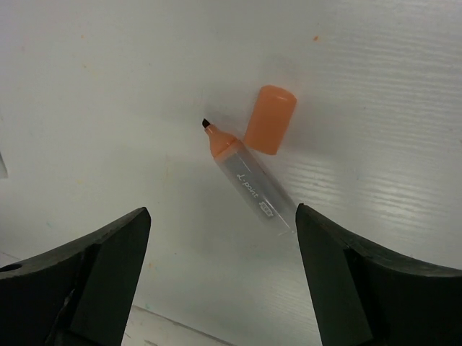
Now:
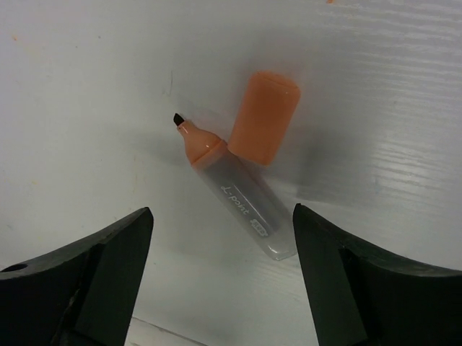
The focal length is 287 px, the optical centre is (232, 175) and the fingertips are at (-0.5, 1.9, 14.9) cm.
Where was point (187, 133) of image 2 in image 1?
[212, 133]
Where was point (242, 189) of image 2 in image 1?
[253, 177]
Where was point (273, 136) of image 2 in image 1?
[277, 132]
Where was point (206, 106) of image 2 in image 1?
[226, 114]
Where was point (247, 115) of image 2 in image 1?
[258, 117]
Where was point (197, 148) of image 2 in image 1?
[219, 145]
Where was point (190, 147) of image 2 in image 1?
[213, 144]
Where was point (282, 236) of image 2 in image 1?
[284, 217]
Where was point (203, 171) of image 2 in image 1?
[223, 163]
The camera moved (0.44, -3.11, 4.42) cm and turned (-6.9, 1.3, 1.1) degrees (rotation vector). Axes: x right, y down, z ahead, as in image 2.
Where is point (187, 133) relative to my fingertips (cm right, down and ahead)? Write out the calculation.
In image 1: (212, 133)
Lens distortion: small
Without the rotation = (212, 133) rotated by (6.9, -1.3, -1.1) degrees = (204, 97)
Parallax in y = 97 - 133 = -36 px
Pixels from centre = 97 - 175 = -78 px
Depth = (focal length × move down - pixels from centre × move ahead) / parallax = (287 × (-3.11) - (-78) × 4.42) / (-36) = (-892.57 - (-344.76)) / (-36) = -547.81 / (-36) = 15.2 cm
Right of the camera = (x - centre x) × depth / focal length = (187 - 232) × 15.2 / 287 = -2.4 cm
Down from the camera = (y - centre y) × depth / focal length = (133 - 175) × 15.2 / 287 = -2.2 cm
From the fingertips = (right, down, depth) - fingertips = (-2.4, -2.2, 15.2) - (-0.5, 1.9, 14.9) = (-1.9, -4.1, 0.3) cm
Would closing now pinch that exact spot? no
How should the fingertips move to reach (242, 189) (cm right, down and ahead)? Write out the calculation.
In image 1: (253, 177)
Lens distortion: small
Without the rotation = (253, 177) rotated by (6.9, -1.3, -1.1) degrees = (246, 142)
Parallax in y = 142 - 189 = -47 px
Pixels from centre = 142 - 175 = -33 px
Depth = (focal length × move down - pixels from centre × move ahead) / parallax = (287 × (-3.11) - (-33) × 4.42) / (-47) = (-892.57 - (-145.86)) / (-47) = -746.71 / (-47) = 15.9 cm
Right of the camera = (x - centre x) × depth / focal length = (242 - 232) × 15.9 / 287 = 0.6 cm
Down from the camera = (y - centre y) × depth / focal length = (189 - 175) × 15.9 / 287 = 0.8 cm
From the fingertips = (right, down, depth) - fingertips = (0.6, 0.8, 15.9) - (-0.5, 1.9, 14.9) = (1.1, -1.1, 1.0) cm
Would closing now pinch that exact spot? maybe
